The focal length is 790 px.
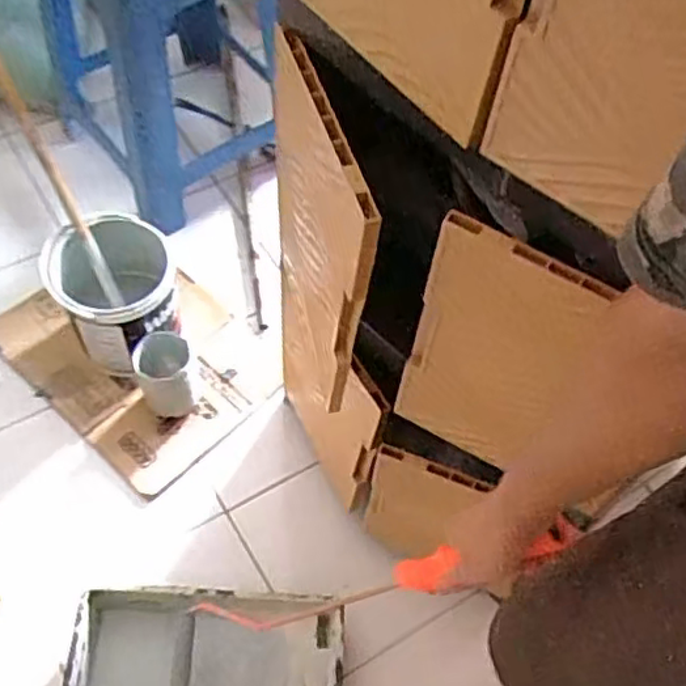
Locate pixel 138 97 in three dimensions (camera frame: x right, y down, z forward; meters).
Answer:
(-0.318, -0.375, 1.264)

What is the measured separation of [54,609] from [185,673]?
0.249 meters

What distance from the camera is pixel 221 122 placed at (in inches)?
60.07

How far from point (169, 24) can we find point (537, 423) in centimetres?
96.5

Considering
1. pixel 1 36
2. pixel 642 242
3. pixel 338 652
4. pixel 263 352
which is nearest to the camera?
pixel 642 242

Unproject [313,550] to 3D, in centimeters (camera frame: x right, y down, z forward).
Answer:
(-4.7, 32.6, 120.2)

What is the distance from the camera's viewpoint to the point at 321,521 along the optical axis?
3.947 ft

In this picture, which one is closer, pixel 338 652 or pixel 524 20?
pixel 524 20

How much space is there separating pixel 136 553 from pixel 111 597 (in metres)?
0.100

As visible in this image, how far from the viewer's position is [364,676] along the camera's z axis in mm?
1038

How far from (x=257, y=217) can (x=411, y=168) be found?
0.722 metres

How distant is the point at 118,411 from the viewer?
1.218 meters

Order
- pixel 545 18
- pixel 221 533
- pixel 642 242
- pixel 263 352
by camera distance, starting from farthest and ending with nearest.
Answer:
pixel 263 352 → pixel 221 533 → pixel 545 18 → pixel 642 242

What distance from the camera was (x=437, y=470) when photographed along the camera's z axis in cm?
84.4

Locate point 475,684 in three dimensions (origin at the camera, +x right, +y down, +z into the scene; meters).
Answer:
(0.184, 0.474, 1.049)

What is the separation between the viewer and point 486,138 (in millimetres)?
571

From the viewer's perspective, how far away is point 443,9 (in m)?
0.691

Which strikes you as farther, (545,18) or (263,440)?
(263,440)

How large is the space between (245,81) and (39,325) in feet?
1.878

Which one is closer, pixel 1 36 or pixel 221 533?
pixel 221 533

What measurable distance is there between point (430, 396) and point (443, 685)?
1.653ft

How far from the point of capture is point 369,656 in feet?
3.448

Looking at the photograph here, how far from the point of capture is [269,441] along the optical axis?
1.223 meters
